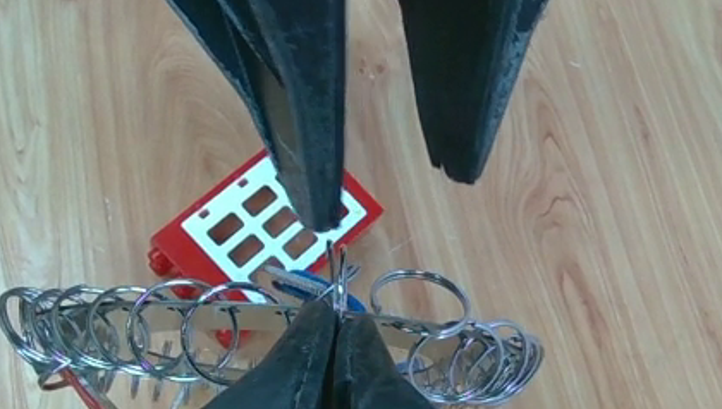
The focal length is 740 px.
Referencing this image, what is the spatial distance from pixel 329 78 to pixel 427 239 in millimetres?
298

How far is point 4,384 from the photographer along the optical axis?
33.4 centimetres

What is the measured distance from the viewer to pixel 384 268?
1.299 feet

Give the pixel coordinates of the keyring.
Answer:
(164, 327)

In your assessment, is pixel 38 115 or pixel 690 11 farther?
pixel 690 11

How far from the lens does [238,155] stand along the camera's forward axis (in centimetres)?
39.9

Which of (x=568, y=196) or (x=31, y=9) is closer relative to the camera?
(x=31, y=9)

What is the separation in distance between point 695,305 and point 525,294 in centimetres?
11.0

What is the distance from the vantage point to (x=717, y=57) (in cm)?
50.3

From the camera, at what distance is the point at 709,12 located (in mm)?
515

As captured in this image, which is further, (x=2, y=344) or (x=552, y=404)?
(x=552, y=404)

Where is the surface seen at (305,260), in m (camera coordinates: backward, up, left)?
(-0.352, -0.027, 0.027)

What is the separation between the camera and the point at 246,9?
4.81 inches

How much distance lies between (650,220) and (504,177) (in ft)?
0.317

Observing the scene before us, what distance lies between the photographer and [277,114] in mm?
133

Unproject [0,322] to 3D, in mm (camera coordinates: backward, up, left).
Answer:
(-311, -50, 153)

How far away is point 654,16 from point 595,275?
19.7cm

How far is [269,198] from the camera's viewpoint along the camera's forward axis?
359 millimetres
